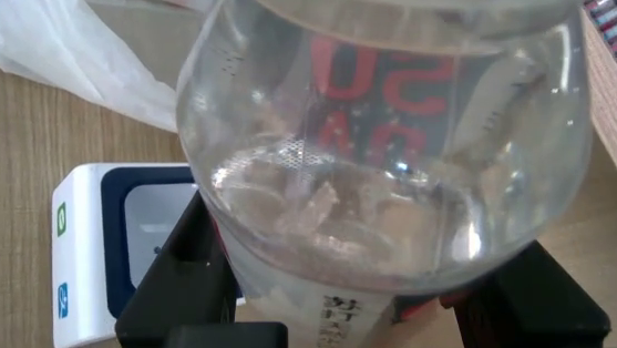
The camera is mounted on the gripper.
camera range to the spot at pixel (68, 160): 25cm
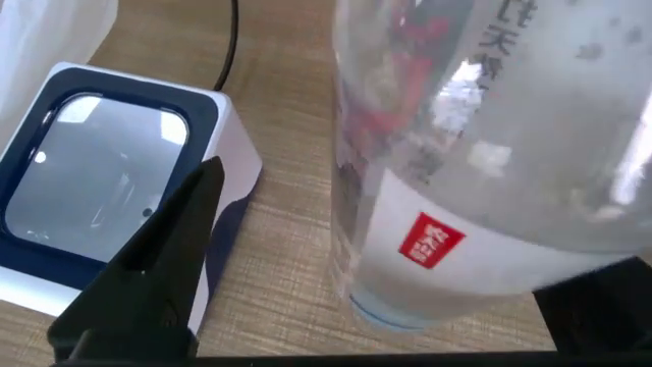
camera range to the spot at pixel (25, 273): 13cm
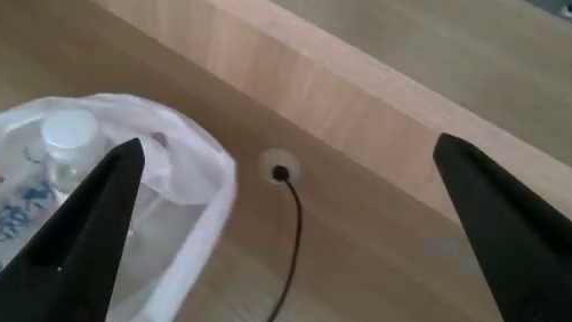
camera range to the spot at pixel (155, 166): 39cm
